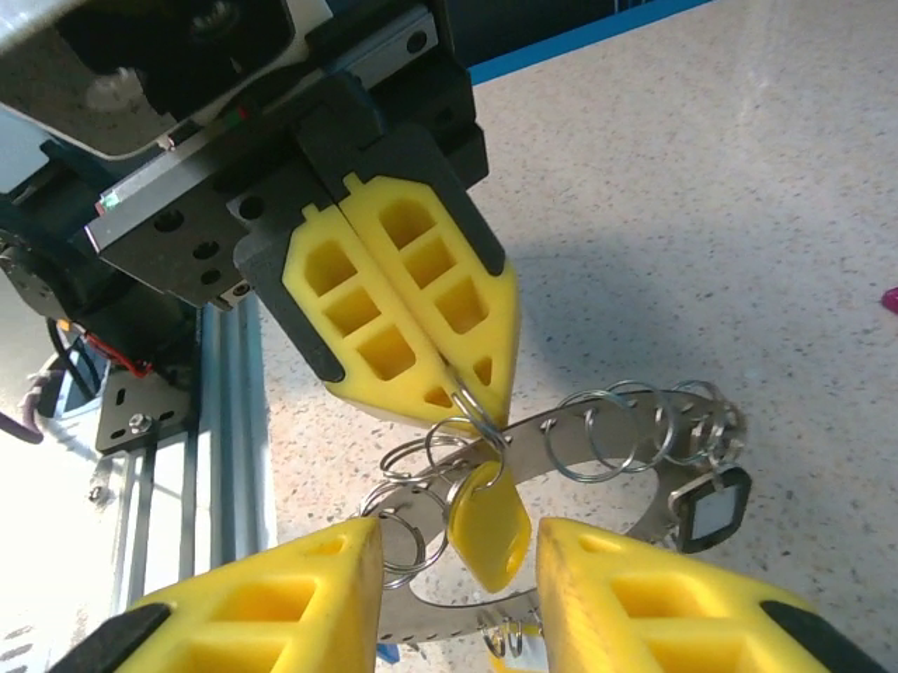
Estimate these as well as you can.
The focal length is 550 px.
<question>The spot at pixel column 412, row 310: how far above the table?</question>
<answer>roughly 19.0 centimetres</answer>
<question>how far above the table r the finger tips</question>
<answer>roughly 18.2 centimetres</answer>
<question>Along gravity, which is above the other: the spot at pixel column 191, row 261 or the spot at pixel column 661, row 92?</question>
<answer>the spot at pixel column 191, row 261</answer>
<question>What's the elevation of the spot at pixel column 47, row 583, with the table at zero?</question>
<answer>roughly 0.0 centimetres</answer>
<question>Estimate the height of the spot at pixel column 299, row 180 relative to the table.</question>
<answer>roughly 21.2 centimetres</answer>
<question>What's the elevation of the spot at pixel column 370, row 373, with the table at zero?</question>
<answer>roughly 18.3 centimetres</answer>
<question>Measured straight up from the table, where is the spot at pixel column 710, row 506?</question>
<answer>roughly 11.8 centimetres</answer>
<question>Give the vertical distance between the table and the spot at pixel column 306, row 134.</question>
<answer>roughly 22.0 centimetres</answer>
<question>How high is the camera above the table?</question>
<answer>roughly 27.3 centimetres</answer>
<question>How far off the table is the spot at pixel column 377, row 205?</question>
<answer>roughly 20.7 centimetres</answer>
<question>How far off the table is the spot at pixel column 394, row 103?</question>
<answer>roughly 20.8 centimetres</answer>
